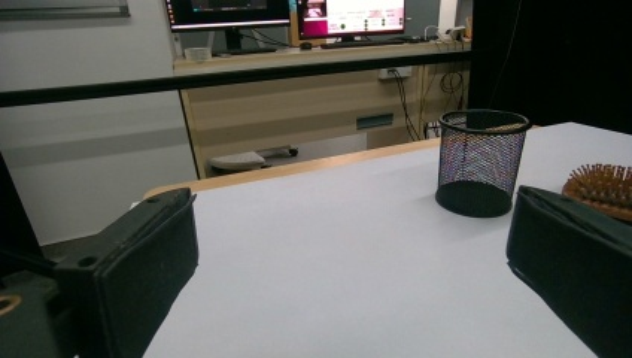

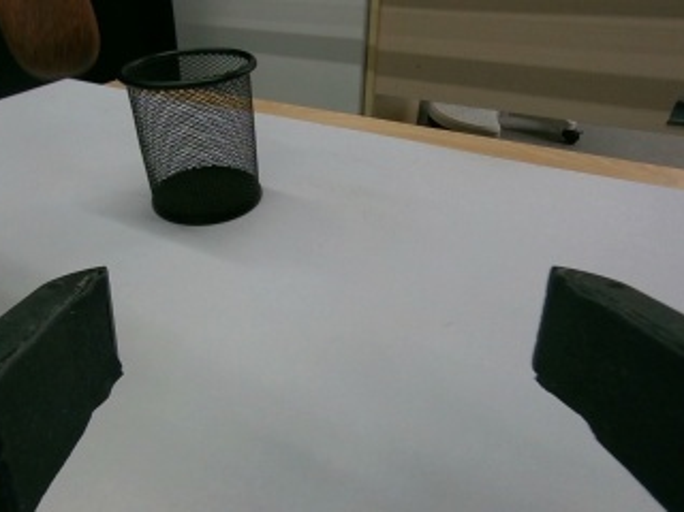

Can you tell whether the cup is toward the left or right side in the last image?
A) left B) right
A) left

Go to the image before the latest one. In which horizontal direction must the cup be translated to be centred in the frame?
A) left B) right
A) left

